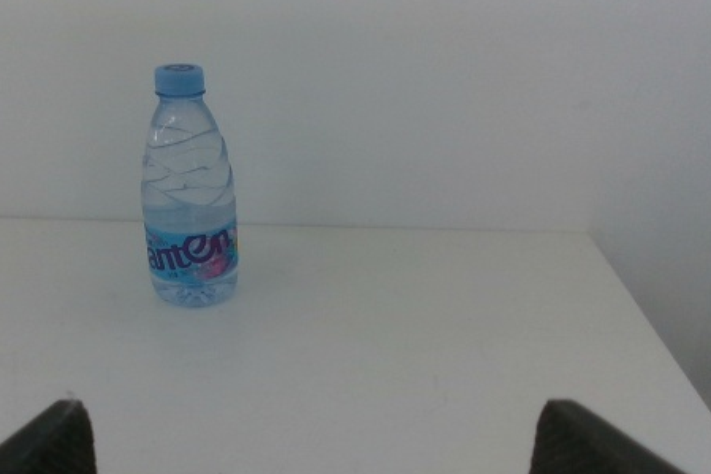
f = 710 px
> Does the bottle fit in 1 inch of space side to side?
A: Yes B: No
B: No
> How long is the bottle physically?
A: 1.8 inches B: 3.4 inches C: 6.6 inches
C: 6.6 inches
